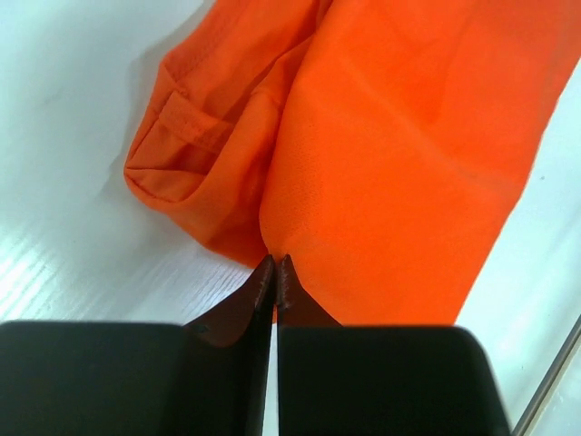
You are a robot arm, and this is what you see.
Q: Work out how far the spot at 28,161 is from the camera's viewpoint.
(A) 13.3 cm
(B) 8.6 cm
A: (A)
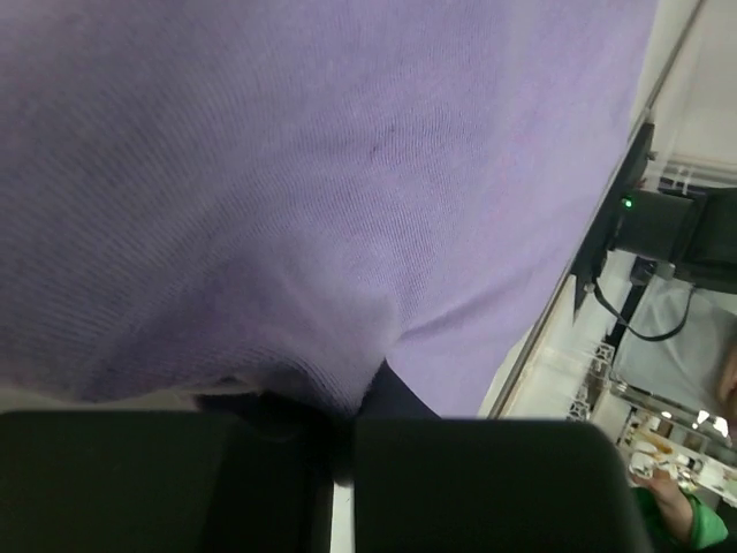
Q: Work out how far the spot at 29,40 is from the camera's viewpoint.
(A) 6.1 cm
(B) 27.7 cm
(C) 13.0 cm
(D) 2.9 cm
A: (A)
